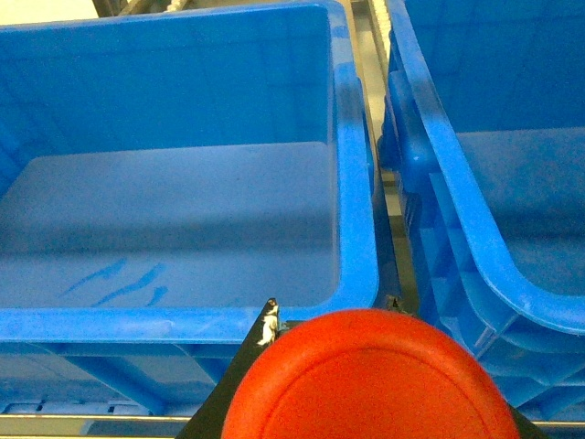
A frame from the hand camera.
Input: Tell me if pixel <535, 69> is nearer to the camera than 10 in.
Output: Nope.
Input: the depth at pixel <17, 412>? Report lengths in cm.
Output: It's 26.3 cm away.
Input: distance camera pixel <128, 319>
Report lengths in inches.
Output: It's 5.5 in away.
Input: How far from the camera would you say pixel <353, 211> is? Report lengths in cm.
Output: It's about 16.7 cm away.
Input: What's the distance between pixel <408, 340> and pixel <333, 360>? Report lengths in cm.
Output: ~1.4 cm
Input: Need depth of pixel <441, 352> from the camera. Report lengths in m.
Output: I'd say 0.066 m.
